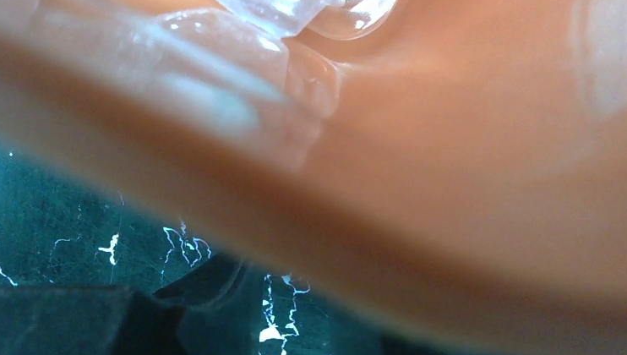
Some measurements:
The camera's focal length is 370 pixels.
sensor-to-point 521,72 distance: 14.0 cm
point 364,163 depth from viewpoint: 14.9 cm
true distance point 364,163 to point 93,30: 11.1 cm
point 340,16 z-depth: 12.6 cm
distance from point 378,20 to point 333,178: 6.1 cm
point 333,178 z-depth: 15.0 cm
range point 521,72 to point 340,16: 7.3 cm
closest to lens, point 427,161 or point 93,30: Point 93,30
